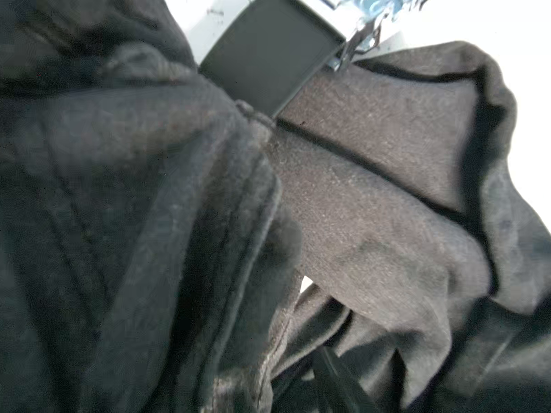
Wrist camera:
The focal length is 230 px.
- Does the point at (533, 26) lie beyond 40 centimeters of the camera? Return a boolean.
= false
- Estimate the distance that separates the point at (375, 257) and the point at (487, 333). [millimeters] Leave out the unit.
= 111
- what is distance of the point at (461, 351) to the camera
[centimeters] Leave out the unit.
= 15.6
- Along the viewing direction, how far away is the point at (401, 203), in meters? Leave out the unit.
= 0.108
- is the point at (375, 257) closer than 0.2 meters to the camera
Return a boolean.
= true
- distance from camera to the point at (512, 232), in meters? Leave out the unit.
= 0.131
